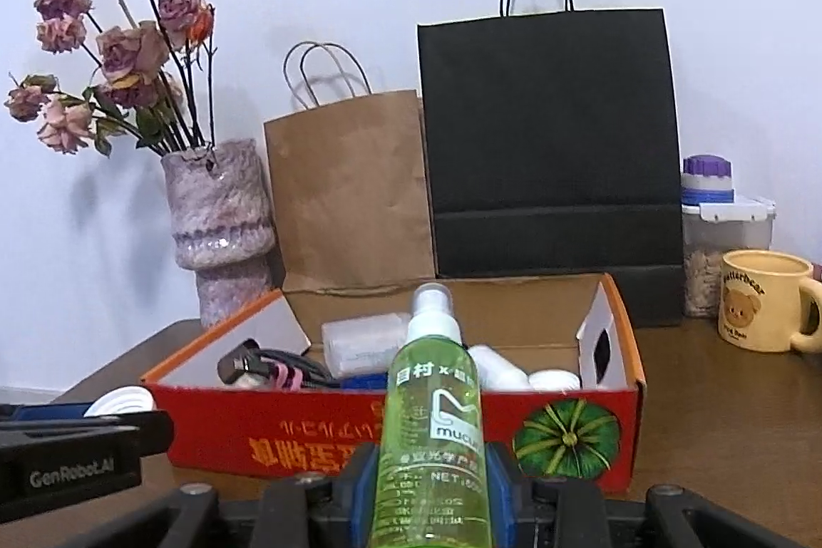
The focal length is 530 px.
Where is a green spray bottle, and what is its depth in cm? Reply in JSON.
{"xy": [430, 456], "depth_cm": 12.8}
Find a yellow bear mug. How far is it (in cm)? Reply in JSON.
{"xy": [766, 299], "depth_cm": 41.7}
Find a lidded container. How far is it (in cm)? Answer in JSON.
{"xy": [723, 242], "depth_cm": 49.5}
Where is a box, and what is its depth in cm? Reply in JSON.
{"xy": [316, 442], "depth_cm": 31.9}
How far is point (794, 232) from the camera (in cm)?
57.2
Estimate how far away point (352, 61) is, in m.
0.611
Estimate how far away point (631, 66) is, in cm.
44.9
